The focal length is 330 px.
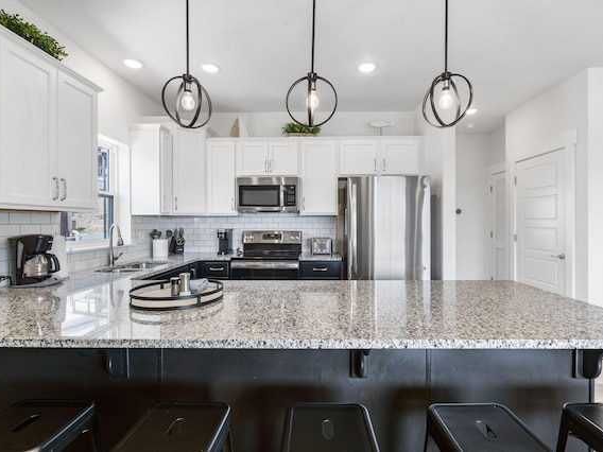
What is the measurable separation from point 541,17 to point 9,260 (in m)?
3.79

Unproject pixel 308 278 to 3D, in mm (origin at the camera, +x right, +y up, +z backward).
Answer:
(76, -548, -3396)

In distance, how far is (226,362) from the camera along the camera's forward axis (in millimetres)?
1331

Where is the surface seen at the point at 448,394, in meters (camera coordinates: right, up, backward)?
(0.60, -0.68, -1.30)

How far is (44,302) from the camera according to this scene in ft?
5.13

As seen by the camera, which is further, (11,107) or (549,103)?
(549,103)

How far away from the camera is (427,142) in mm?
3589

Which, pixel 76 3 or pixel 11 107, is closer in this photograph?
pixel 11 107

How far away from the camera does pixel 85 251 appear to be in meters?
2.77

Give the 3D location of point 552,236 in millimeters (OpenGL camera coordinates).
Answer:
(2682, -108, -3383)

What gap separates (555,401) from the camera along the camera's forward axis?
1308mm

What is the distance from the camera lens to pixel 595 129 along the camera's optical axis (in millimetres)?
2876

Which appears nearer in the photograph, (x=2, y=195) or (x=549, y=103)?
(x=2, y=195)

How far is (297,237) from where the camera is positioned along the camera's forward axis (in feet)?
13.1

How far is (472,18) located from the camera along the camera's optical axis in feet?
7.14

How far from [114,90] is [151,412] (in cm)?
306

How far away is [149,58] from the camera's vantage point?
9.32ft

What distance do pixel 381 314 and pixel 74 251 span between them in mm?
2519

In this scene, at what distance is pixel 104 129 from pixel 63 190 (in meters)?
1.14

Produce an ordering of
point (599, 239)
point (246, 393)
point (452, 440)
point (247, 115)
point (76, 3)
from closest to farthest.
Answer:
point (452, 440), point (246, 393), point (76, 3), point (599, 239), point (247, 115)

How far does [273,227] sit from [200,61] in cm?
195

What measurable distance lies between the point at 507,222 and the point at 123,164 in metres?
4.66

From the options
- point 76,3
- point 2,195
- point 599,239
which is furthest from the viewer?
point 599,239
